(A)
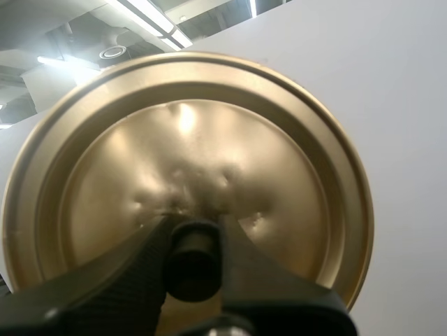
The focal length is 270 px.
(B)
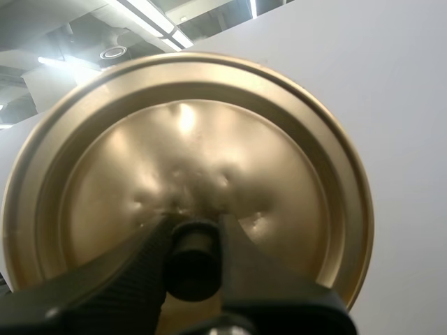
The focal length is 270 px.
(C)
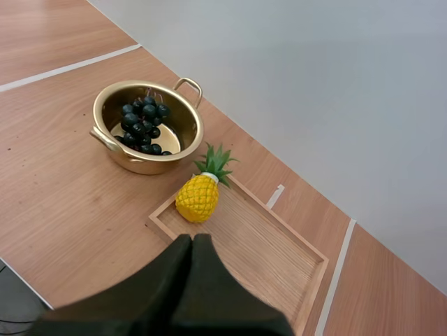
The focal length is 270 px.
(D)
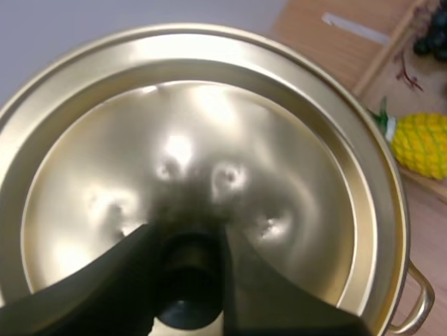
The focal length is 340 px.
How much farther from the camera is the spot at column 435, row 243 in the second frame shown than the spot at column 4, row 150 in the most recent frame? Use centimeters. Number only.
16
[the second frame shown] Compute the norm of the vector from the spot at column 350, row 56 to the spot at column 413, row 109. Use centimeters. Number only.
9
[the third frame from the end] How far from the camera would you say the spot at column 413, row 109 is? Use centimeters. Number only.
30
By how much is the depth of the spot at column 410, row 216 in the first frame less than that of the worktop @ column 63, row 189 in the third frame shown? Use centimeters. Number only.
8
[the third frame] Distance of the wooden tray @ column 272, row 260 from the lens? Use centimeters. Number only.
43
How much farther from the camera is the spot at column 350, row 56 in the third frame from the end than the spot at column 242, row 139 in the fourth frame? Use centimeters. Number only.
14
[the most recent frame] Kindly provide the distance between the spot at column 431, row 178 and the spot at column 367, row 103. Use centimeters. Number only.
10
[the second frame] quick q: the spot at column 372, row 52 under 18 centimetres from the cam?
No
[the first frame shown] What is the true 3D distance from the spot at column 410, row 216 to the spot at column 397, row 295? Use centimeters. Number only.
9
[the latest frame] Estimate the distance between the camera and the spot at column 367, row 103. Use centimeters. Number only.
37
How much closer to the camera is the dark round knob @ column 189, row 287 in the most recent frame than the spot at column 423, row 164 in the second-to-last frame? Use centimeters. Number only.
32
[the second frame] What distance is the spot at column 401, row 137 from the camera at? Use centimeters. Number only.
31
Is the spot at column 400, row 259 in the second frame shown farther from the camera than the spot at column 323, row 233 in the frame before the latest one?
No
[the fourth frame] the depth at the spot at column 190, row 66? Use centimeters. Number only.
14
